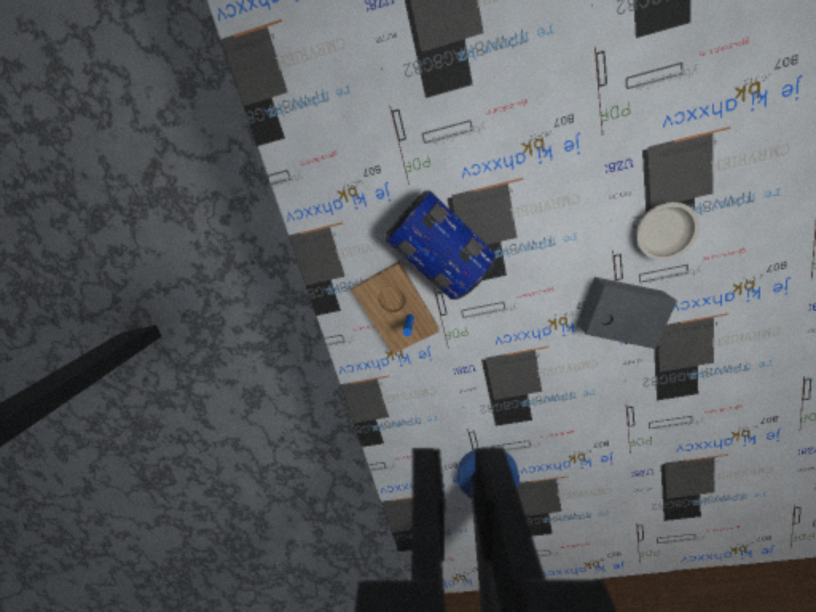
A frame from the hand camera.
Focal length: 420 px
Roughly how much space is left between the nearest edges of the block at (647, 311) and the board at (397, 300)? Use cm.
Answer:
18
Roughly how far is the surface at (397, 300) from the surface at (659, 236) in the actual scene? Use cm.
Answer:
32
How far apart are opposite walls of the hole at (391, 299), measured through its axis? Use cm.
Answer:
3
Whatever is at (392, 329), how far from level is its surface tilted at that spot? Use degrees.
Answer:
0
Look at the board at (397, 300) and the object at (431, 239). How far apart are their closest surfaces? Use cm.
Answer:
2
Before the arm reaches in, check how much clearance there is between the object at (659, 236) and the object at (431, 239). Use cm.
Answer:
16
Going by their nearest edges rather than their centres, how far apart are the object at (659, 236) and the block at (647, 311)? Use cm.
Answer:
4
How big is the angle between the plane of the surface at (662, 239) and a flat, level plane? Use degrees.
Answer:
1
